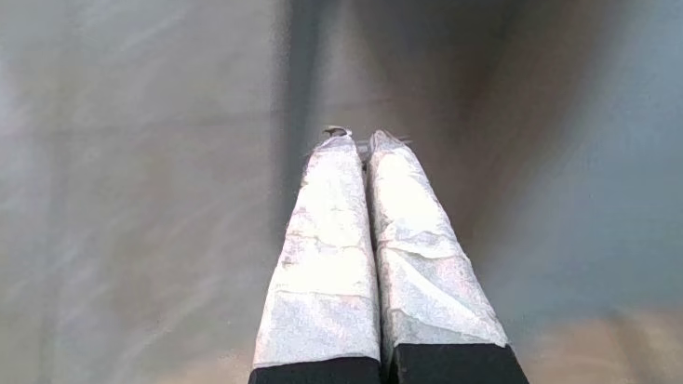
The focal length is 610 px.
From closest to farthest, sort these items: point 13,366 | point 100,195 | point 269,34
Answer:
point 13,366 < point 100,195 < point 269,34

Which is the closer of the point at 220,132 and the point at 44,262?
the point at 44,262

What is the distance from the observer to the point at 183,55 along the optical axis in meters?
1.13

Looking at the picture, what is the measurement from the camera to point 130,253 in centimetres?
85.9

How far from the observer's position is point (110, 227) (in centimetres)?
88.1

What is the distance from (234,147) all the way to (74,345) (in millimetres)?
401

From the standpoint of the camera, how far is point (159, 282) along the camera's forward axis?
32.96 inches

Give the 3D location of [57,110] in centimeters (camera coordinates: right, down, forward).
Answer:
(-49.1, -14.2, 101.3)

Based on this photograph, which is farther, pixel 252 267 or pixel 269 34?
pixel 269 34

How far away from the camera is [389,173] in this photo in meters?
0.11

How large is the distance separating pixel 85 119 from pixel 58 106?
2.36 inches

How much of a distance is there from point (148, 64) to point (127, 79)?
53 mm

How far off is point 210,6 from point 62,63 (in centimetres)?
32.1

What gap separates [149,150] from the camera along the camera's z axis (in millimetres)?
980

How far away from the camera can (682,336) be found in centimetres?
87.0

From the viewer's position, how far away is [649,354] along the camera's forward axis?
847mm

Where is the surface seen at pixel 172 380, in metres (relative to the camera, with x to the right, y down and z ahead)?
(-0.214, 0.239, 0.754)

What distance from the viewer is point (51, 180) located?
0.92 metres

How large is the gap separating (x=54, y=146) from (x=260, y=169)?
341 mm

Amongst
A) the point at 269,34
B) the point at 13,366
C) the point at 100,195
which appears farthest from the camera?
the point at 269,34

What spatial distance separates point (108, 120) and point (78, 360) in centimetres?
42.8

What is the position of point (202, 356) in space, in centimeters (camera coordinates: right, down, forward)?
(-18.1, 21.5, 77.9)

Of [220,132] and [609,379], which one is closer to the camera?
[609,379]
